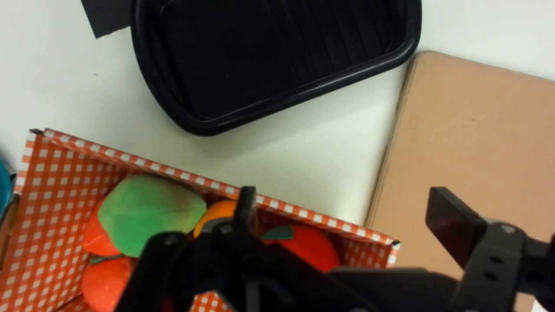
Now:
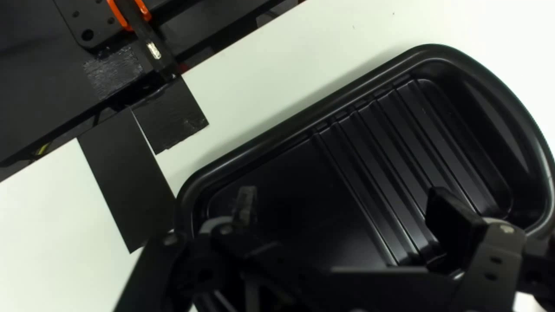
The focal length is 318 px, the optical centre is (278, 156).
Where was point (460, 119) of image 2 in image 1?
out of view
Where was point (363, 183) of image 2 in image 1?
[285, 12]
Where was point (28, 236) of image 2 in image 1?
[13, 12]
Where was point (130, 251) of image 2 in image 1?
[96, 37]
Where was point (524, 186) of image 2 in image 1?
[399, 29]
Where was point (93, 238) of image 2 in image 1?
[67, 22]
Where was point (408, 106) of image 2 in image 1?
out of view
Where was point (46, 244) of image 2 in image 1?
[27, 21]
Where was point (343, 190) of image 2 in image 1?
[268, 16]
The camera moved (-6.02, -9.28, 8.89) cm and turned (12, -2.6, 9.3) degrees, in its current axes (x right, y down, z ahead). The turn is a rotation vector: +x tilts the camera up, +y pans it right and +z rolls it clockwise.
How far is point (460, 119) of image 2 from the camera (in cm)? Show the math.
In image 1: out of view, so can't triangulate
Depth by eye ≈ 24.0 cm
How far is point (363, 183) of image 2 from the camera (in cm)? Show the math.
In image 1: (285, 12)
Lens distortion: small
With the camera's turn undone = (285, 12) rotated by (-12, 2.6, -9.3) degrees = (282, 86)
Shift in y = 86 - 183 = -97 px
Pixels from centre = 86 - 156 = -70 px
Depth = (focal length * move down - pixels from centre * move ahead) / shift = (318 * (-9.28) - (-70) * 8.89) / (-97) = (-2951.04 - (-622.3)) / (-97) = -2328.74 / (-97) = 24.0 cm
